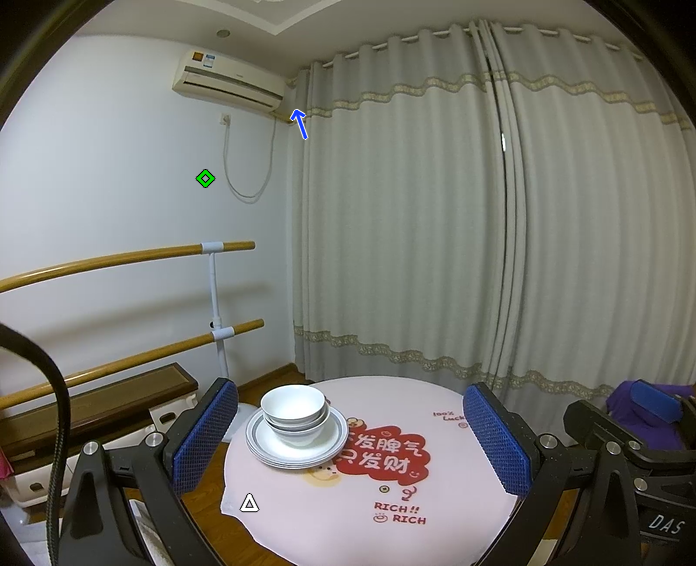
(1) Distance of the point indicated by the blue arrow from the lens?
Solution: The point indicated by the blue arrow lies at roughly 5.8 ft from the camera.
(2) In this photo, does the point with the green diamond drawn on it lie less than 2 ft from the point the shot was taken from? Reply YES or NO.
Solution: NO
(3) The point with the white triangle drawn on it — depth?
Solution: The image puts the point with the white triangle drawn on it at a depth of 1.1 ft.
